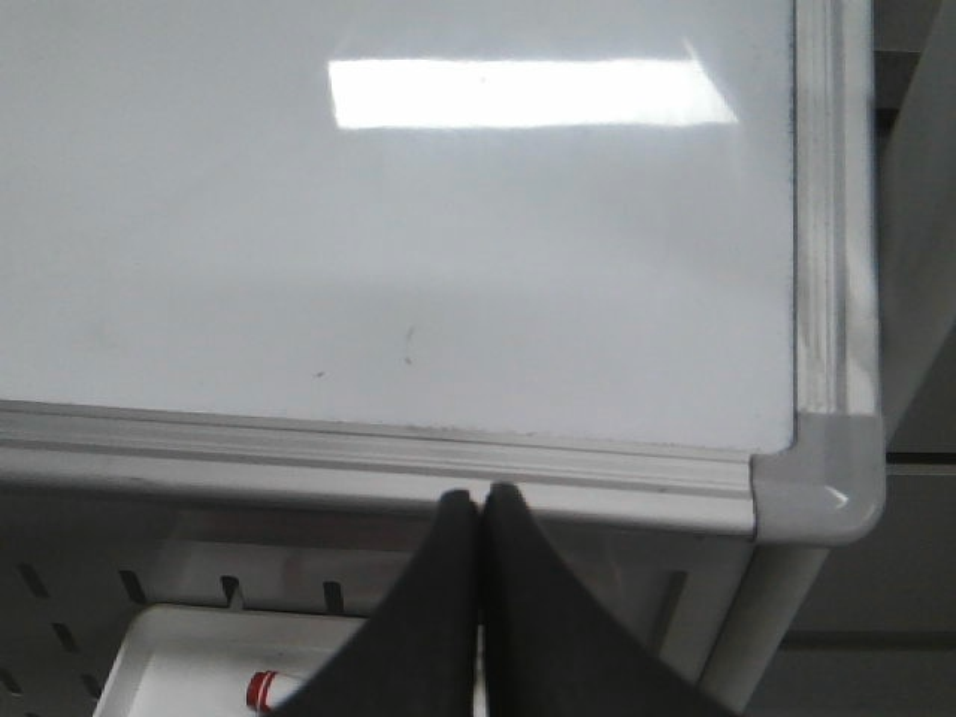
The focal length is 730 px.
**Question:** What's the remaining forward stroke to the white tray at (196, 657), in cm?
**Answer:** 13.9

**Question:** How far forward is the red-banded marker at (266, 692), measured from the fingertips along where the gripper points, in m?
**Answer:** 0.123

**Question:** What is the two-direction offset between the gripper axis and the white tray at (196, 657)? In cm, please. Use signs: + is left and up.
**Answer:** 11.6, -15.5

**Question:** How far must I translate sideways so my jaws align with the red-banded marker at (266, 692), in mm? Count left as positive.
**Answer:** 83

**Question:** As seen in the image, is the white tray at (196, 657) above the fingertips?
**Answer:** no

